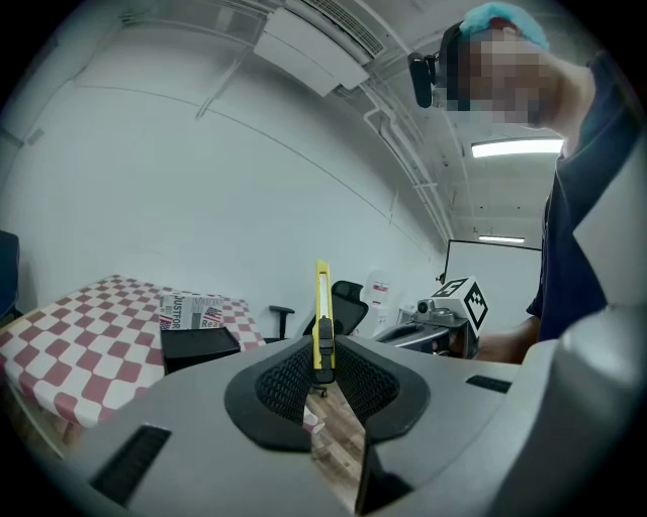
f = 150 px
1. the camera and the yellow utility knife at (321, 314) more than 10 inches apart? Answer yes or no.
no
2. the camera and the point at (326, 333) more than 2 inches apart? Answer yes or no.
yes
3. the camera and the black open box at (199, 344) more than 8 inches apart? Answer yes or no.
yes
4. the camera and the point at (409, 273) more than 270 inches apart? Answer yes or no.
no
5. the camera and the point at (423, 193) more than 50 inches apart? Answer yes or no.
yes
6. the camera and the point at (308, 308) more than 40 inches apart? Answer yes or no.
yes
